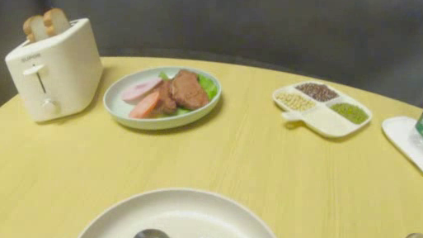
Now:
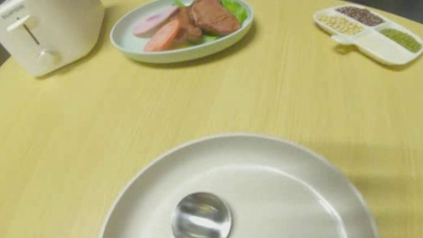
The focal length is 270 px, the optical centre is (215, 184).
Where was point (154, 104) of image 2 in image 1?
[129, 161]
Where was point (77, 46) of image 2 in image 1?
[76, 101]
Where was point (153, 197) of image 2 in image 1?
[116, 229]
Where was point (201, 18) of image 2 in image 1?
[178, 92]
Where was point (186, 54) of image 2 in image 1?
[161, 124]
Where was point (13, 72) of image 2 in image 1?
[17, 109]
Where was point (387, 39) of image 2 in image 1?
[335, 113]
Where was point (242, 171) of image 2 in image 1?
[187, 218]
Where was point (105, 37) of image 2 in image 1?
[99, 97]
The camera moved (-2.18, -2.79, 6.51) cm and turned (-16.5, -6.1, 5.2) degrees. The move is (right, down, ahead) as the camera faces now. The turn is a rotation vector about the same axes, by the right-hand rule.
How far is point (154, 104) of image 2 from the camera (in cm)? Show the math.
In image 1: (129, 161)
Lens distortion: too large to triangulate
Estimated depth ≈ 29.2 cm
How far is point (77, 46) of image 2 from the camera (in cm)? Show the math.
In image 1: (76, 101)
Lens distortion: too large to triangulate
Estimated depth ≈ 33.0 cm
